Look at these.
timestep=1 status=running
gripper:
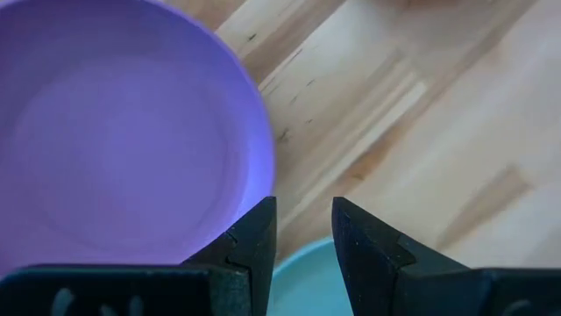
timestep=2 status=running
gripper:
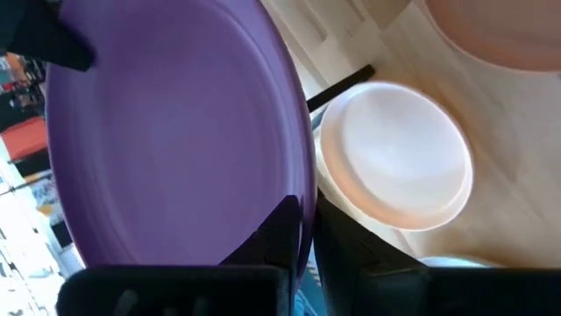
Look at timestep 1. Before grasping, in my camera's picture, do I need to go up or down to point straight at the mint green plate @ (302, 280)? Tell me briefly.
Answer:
Down, as the camera sees it.
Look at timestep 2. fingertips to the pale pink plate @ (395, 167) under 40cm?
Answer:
Yes
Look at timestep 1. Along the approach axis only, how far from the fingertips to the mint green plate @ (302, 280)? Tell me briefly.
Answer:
Looks like 7.8cm.
